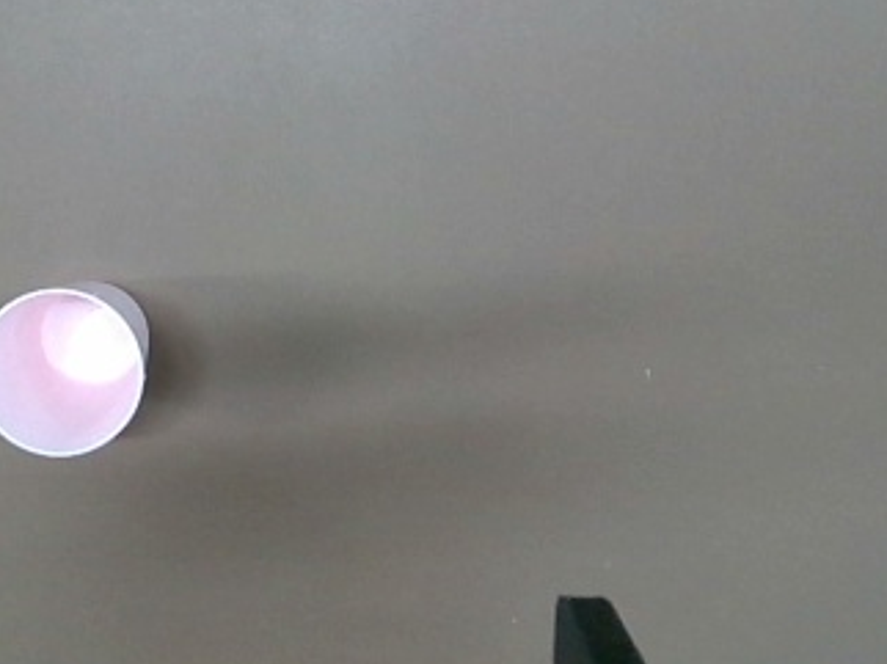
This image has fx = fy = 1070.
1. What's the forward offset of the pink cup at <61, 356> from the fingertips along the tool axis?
Approximately 380 millimetres.
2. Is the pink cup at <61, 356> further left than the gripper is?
yes
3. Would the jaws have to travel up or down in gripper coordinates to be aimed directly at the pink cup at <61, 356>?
Down.
